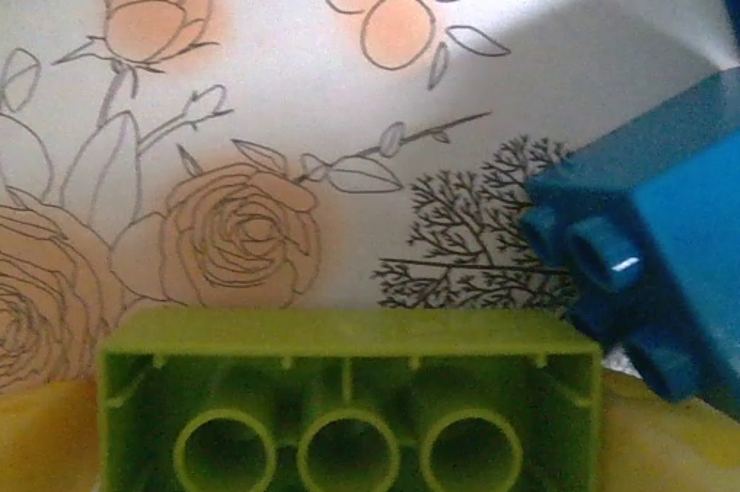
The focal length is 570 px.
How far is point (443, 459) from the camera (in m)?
0.08
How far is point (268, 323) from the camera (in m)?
0.08
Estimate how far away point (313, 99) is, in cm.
9.2
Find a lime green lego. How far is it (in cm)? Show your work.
Position in the image: (312, 424)
Endpoints: (101, 422), (597, 422)
Apparent size = 597 - 101 = 496 px
Physical size ~ 6.3 cm
Depth = focal length * physical size / apparent size = 570 * 6.3 / 496 = 7.2 cm
